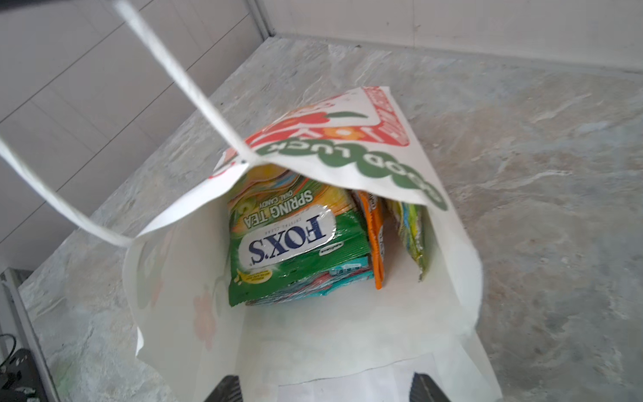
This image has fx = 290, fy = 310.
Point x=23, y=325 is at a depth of forty-five centimetres.
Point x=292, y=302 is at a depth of thirty-three centimetres.
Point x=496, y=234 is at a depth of thirty-one centimetres.
